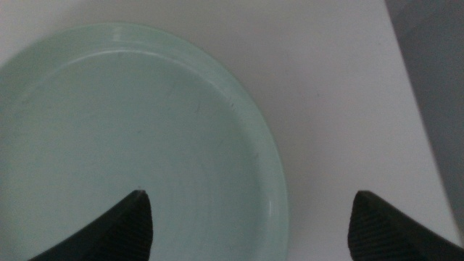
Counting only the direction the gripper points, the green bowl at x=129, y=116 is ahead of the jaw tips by 7 centimetres.
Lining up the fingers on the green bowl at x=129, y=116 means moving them 6 centimetres left and 1 centimetre up.
